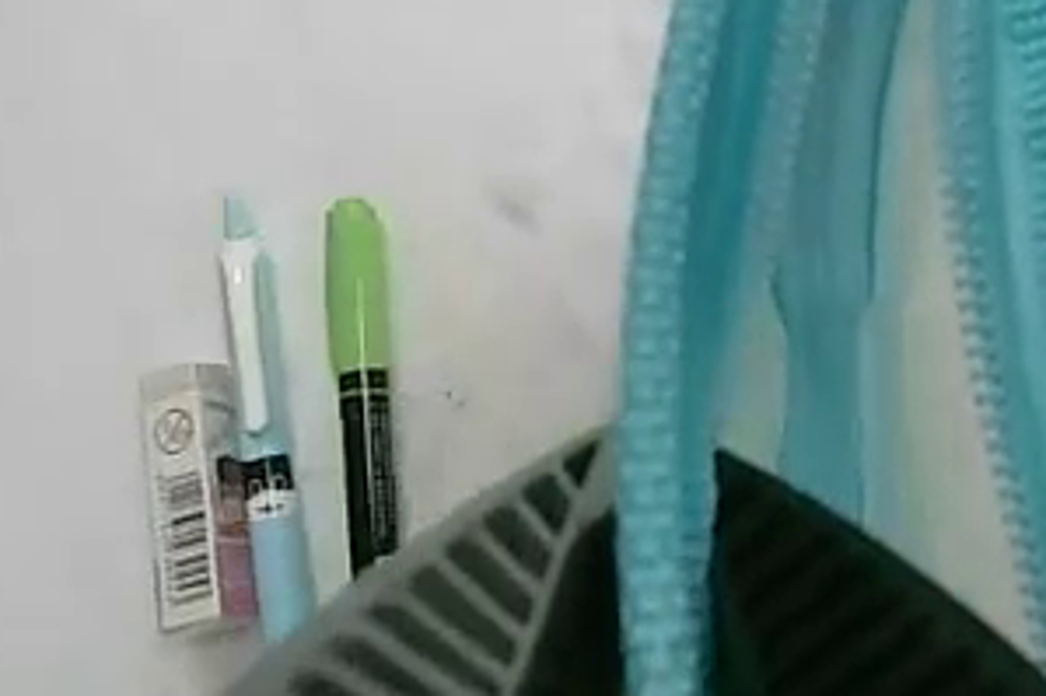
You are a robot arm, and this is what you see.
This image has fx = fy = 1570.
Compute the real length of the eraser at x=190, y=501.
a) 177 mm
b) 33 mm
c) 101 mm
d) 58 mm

d

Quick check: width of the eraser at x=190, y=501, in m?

0.021 m

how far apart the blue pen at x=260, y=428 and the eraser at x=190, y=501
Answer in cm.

2.2 cm

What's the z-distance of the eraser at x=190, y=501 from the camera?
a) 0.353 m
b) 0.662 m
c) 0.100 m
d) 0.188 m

a

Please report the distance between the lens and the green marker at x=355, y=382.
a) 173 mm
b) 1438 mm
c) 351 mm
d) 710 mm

c

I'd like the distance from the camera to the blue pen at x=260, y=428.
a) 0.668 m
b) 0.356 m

b

